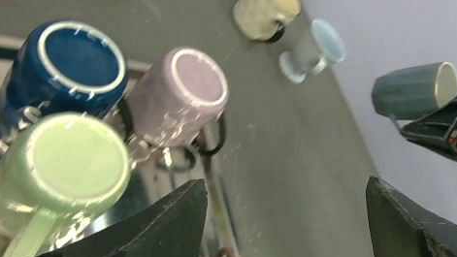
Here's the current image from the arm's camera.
How far does the hand need to go straight ahead to be even with the green mug @ (60,173)? Say it as you would aloud. -> Seven centimetres
Based on this wrist cam shot, is the green mug @ (60,173) left of where the TCP is now? True or false? -> True
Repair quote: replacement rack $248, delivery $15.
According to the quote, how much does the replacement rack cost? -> $248
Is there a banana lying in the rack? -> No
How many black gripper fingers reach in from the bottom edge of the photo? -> Two
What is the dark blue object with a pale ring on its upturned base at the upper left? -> A mug
